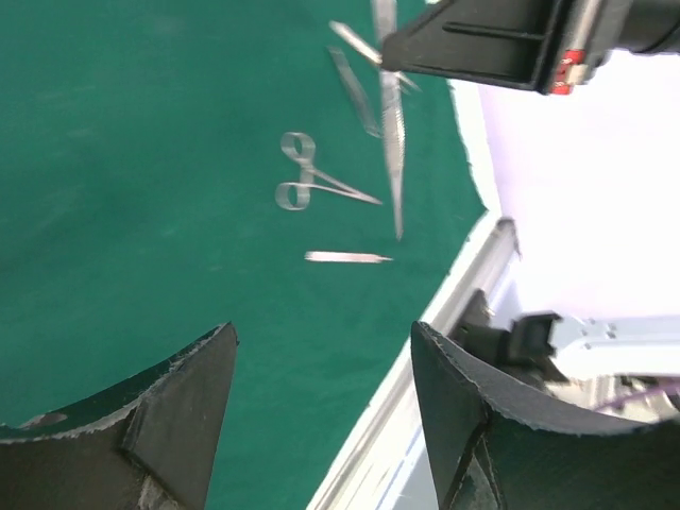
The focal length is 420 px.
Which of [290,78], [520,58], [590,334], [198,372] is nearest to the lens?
[198,372]

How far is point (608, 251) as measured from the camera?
2.365ft

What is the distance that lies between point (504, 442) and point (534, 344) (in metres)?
0.490

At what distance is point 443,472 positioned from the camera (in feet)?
0.348

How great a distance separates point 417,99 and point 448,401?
1.561ft

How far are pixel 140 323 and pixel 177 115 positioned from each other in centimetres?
13.9

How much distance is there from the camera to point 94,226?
23.8 centimetres

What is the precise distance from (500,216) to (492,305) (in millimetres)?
181

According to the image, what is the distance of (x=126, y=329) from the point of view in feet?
0.831

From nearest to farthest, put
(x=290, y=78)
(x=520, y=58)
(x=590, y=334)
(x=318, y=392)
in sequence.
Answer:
(x=520, y=58) → (x=290, y=78) → (x=318, y=392) → (x=590, y=334)

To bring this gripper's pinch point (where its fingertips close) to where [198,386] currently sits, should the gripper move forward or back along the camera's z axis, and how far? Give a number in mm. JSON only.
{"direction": "back", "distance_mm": 41}

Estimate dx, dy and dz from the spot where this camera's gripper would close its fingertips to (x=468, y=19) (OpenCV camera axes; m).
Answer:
(0.067, -0.140, 0.050)

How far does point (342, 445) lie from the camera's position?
41.2 cm

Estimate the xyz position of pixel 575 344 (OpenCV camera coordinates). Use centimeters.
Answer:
(26.1, 9.9, 47.0)

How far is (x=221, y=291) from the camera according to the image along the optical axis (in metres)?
0.304

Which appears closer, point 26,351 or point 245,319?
point 26,351

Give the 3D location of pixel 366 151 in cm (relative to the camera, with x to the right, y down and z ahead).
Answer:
(2.0, -11.2, 43.5)

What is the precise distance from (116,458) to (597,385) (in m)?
0.829

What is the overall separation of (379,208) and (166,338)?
263 millimetres

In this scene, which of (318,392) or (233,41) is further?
(318,392)

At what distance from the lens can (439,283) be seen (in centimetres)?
56.3

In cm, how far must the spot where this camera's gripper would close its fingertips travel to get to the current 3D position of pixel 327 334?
25.0

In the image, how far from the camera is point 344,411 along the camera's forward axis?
16.31 inches

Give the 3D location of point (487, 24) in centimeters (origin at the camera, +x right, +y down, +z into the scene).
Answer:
(6.8, -11.3, 19.8)

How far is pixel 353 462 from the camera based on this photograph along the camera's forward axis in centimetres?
43.3

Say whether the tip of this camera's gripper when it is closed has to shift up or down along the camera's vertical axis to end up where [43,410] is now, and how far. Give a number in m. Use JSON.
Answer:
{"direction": "down", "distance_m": 0.058}

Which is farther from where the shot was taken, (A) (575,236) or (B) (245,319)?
(A) (575,236)
